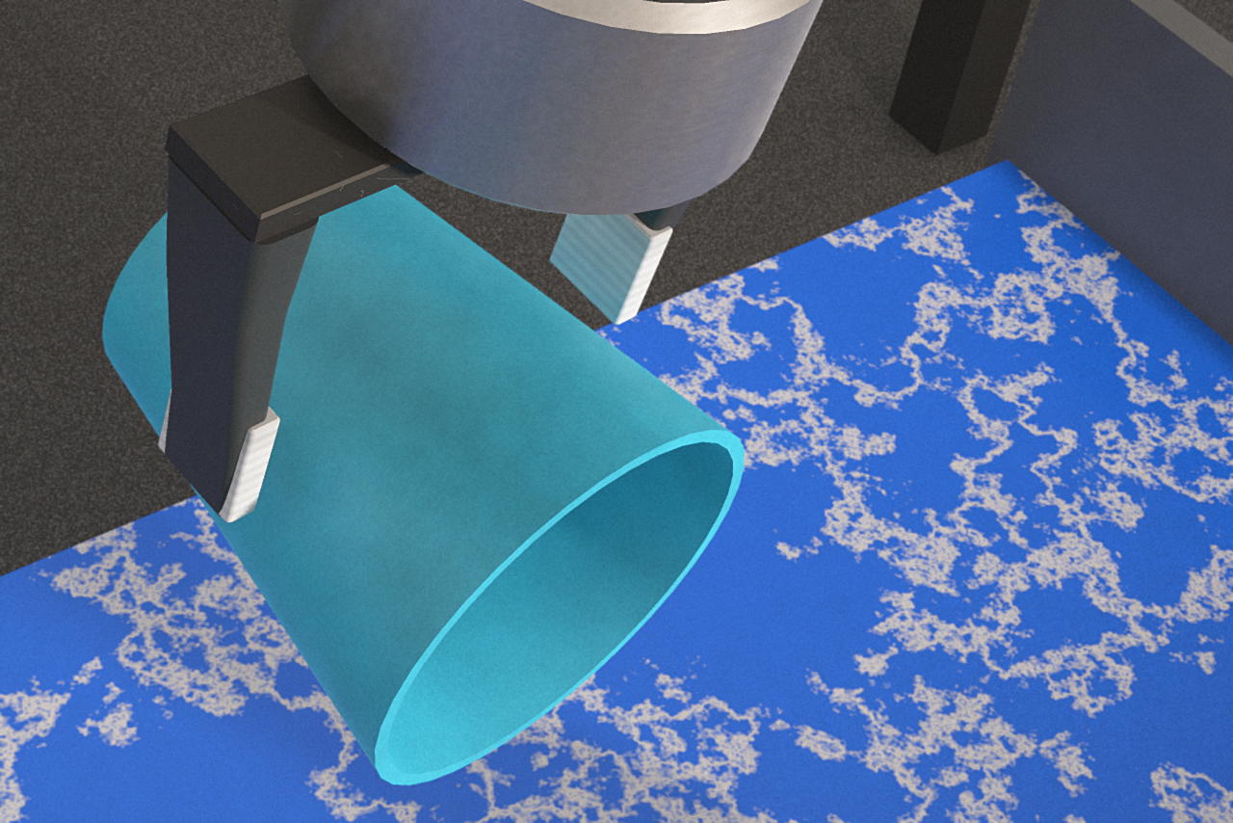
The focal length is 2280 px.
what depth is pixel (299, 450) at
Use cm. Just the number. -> 40.6
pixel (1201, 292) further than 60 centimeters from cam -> yes
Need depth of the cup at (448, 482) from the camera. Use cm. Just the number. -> 39.2
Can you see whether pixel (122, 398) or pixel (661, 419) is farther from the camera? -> pixel (122, 398)
